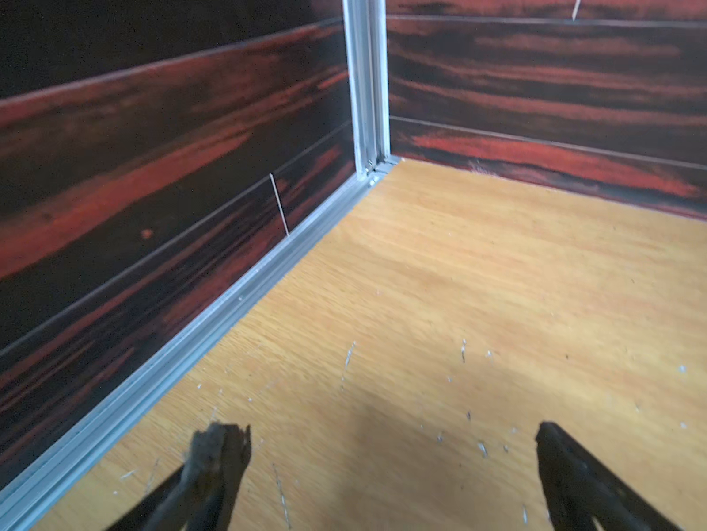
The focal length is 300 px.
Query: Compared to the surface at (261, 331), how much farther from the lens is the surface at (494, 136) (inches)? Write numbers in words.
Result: Four inches
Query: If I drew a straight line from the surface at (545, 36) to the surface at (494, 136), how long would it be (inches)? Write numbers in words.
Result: Four inches
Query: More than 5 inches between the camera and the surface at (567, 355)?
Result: Yes
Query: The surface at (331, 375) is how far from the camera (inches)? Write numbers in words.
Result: Eight inches
